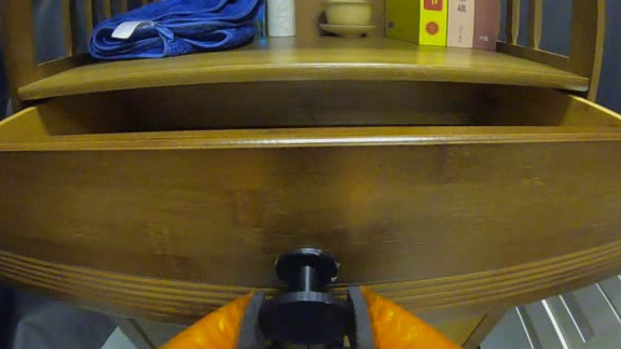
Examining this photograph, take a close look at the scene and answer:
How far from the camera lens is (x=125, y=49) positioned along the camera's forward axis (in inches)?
12.72

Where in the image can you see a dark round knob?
(305, 298)

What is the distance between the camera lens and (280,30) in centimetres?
49.5

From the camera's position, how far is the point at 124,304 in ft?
0.554

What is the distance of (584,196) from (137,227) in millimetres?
225

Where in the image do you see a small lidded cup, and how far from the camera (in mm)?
[348,13], 454 mm

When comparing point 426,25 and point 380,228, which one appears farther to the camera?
point 426,25

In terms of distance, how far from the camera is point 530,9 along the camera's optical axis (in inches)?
12.32

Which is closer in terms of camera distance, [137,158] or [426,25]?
[137,158]

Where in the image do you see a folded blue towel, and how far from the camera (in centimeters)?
(179, 26), 30.5 centimeters

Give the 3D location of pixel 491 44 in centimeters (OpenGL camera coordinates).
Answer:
(24.7, 19.9, -40.5)

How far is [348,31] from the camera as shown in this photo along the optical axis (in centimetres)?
47.0

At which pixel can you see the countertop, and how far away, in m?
(298, 67), 0.247 m

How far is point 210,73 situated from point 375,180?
0.173 metres

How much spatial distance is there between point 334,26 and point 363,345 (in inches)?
18.98

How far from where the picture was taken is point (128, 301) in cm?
16.7

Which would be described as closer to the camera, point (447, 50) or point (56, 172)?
point (56, 172)

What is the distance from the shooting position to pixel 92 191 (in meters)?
0.138

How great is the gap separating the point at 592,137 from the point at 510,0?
34.1 cm

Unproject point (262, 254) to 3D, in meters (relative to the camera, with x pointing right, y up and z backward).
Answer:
(-0.021, -0.041, -0.153)

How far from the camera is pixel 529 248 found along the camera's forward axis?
0.159m
